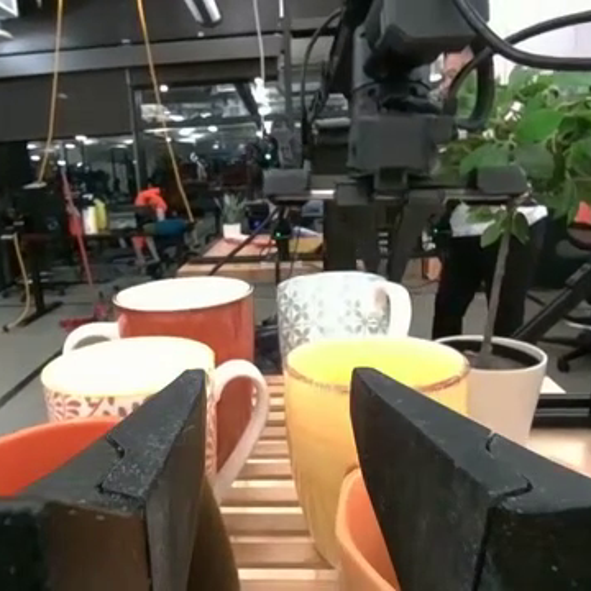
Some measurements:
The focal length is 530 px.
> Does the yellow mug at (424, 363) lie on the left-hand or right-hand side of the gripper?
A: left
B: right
B
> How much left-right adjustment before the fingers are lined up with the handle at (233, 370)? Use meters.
0.009m to the left
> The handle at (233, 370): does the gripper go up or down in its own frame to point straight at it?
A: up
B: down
B
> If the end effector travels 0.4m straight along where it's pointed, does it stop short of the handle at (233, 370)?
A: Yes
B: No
B
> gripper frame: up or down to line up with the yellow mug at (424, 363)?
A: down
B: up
A
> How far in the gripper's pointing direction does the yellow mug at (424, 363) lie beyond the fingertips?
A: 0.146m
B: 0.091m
A
